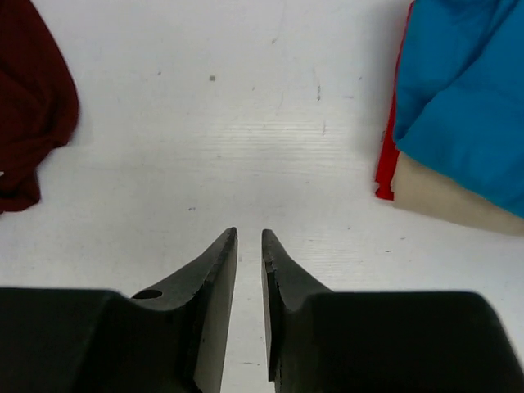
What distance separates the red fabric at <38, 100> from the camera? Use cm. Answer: ~33.2 cm
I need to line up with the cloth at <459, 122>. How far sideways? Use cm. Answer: 15.3 cm to the right
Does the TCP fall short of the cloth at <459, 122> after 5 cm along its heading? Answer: Yes
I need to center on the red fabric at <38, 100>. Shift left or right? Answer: Left
